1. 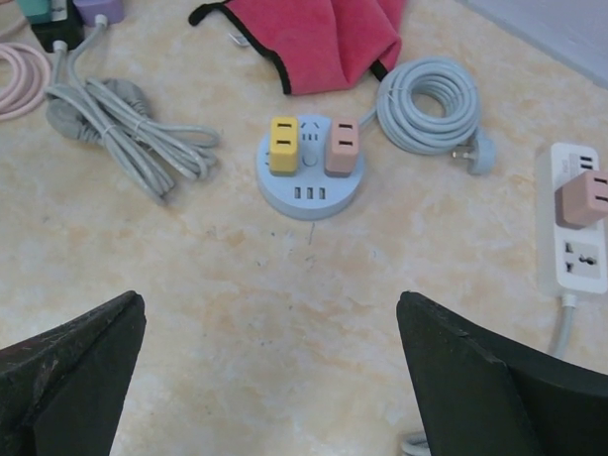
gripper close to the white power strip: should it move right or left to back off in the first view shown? Left
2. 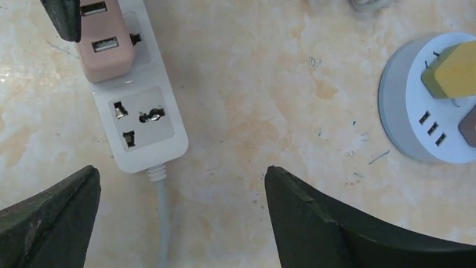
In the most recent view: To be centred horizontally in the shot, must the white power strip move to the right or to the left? Right
